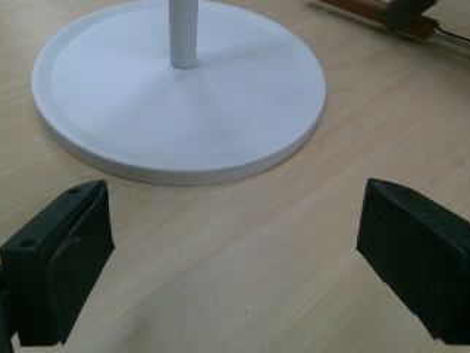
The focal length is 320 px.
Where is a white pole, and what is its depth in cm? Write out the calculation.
Position in the image: (187, 50)
Opposite edges: (171, 34), (196, 34)
Apparent size = 196 - 171 = 25 px
Real size ≈ 1.7 cm
Distance = focal length * real size / apparent size = 320 * 1.7 / 25 = 21.8 cm
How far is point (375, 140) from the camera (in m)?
0.21
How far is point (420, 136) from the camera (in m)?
0.22
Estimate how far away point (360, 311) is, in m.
0.14
